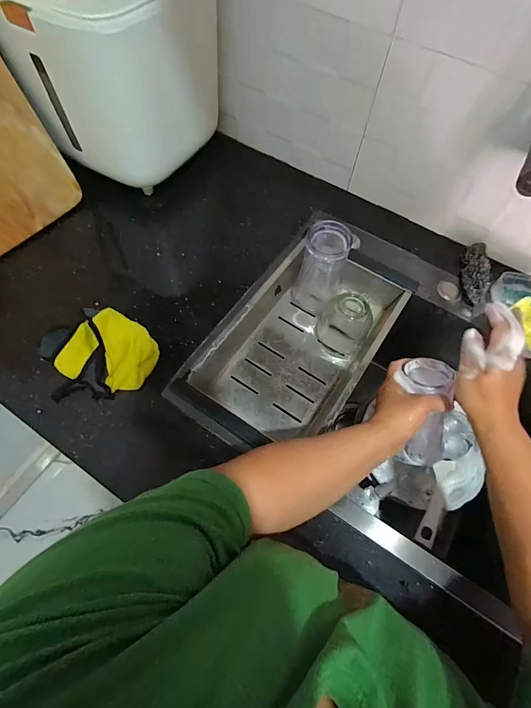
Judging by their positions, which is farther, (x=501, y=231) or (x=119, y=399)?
(x=501, y=231)

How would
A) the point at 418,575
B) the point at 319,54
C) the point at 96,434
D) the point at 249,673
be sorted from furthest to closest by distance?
the point at 319,54
the point at 96,434
the point at 418,575
the point at 249,673

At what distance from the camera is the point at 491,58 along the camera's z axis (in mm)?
440

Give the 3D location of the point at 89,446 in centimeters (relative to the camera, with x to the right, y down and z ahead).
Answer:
(-21.7, 11.5, 43.9)

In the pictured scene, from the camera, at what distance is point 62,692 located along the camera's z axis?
155 mm

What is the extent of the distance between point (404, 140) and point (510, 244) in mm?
239

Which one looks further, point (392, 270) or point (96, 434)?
point (392, 270)

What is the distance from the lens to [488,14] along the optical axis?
41.6cm

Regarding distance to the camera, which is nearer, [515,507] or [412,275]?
[515,507]

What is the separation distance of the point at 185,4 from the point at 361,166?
13.36 inches

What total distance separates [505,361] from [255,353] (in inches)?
12.67

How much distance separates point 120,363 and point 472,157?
579 millimetres

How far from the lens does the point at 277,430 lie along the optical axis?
498 mm

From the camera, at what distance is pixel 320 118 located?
0.60 metres

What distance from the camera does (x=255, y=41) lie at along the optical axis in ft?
1.85

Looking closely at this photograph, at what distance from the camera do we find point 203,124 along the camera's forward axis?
2.101 feet

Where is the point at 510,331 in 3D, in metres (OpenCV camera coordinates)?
(0.258, -0.023, 0.378)

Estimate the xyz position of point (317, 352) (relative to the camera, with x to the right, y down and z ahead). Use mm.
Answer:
(81, -1, 562)

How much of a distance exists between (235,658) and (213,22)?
0.76 m

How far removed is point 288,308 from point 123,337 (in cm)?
26.6

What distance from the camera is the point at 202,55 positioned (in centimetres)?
56.6

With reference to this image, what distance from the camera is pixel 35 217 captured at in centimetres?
58.0

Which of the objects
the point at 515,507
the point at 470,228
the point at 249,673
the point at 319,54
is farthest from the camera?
the point at 470,228
